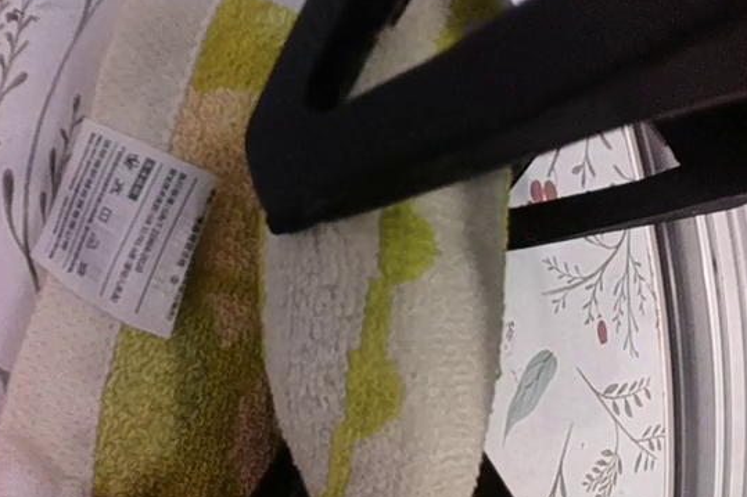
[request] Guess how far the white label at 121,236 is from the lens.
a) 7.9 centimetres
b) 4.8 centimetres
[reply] a)
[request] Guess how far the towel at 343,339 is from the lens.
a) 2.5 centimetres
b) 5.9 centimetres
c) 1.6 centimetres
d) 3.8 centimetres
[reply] b)
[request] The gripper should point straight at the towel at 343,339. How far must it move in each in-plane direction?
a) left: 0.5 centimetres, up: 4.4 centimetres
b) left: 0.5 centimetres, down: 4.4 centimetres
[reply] a)
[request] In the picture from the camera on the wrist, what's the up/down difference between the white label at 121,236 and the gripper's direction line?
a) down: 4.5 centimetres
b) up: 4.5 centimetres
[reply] b)
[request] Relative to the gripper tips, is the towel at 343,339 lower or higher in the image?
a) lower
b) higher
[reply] b)
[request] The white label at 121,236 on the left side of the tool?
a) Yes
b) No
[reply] a)
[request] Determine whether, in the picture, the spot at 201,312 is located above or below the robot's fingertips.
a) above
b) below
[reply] a)
